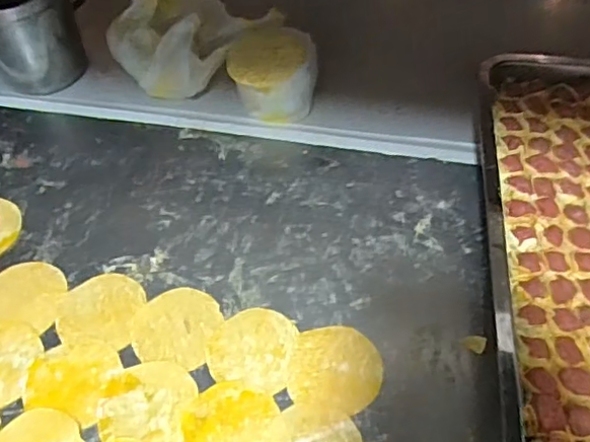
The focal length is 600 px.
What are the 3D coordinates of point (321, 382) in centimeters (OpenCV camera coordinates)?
(2.3, 14.0, 51.6)

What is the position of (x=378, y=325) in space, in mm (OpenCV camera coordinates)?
(77, 97, 550)

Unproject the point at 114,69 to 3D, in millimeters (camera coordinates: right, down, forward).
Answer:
(-235, -197, 776)

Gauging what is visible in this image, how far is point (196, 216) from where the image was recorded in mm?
623

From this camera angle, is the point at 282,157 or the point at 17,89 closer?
the point at 282,157

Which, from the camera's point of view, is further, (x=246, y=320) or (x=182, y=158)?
(x=182, y=158)

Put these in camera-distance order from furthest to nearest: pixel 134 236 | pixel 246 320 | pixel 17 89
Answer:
pixel 17 89 > pixel 134 236 > pixel 246 320

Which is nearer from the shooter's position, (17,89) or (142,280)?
(142,280)

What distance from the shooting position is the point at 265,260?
1.940 ft

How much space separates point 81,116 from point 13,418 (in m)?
0.35

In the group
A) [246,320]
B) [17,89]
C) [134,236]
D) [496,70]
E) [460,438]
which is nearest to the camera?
[460,438]

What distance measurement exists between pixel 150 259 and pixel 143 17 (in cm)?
30.6

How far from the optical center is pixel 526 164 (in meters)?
0.60

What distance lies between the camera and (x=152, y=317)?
0.56m

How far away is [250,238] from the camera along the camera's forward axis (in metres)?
0.61

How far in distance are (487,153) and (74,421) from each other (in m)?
0.46

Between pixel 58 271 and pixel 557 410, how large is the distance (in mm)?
462

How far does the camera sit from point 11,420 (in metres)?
0.51

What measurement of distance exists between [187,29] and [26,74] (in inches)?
8.71

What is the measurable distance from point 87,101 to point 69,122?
0.138 ft

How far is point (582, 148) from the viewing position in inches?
24.44

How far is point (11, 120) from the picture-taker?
2.310 ft

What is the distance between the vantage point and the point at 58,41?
2.339 feet
